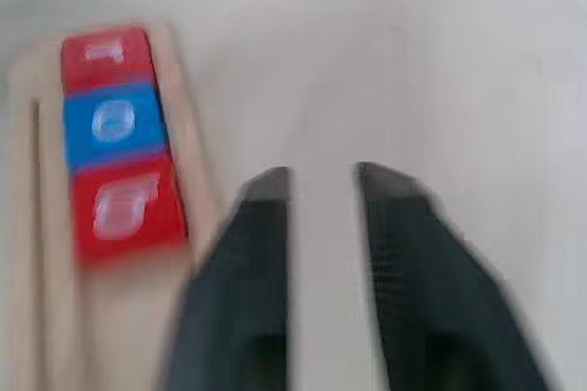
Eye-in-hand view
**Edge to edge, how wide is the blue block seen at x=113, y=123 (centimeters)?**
approximately 3.0 cm

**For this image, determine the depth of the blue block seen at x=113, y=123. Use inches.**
approximately 6.0 in

